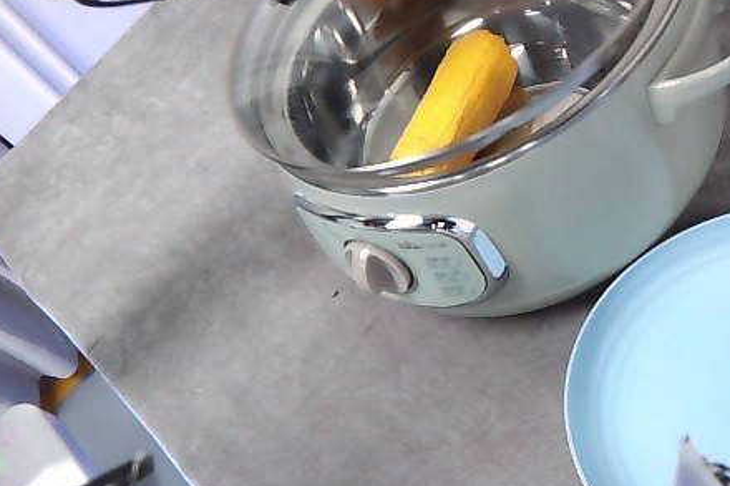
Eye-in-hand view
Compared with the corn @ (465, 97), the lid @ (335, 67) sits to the left in the photo.
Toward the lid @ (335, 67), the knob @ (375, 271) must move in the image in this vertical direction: up.
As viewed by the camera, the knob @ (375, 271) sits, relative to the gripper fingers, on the left.
